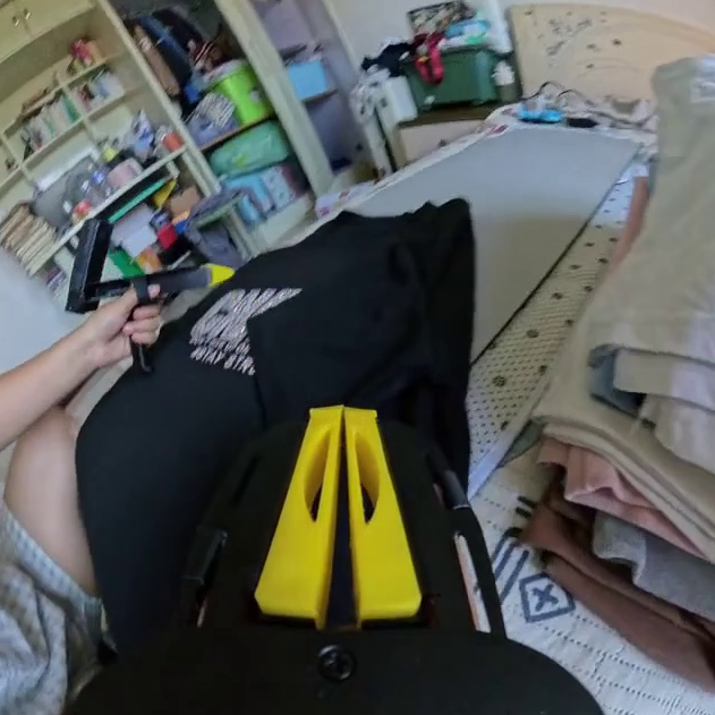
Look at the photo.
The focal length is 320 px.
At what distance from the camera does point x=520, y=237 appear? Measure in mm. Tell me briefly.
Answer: The estimated depth of point x=520, y=237 from the camera is 503 millimetres.
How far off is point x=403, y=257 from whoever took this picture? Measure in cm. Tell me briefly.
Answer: Point x=403, y=257 is at a depth of 52.1 centimetres.
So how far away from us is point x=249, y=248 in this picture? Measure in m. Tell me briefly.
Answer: The range from the camera to point x=249, y=248 is 2.692 metres.
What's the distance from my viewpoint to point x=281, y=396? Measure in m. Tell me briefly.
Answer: In camera coordinates, point x=281, y=396 has a depth of 0.385 metres.
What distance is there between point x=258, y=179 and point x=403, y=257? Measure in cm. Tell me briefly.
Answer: Straight-line distance, point x=258, y=179 to point x=403, y=257: 284.9 centimetres.
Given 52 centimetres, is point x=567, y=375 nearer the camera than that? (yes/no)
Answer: Yes
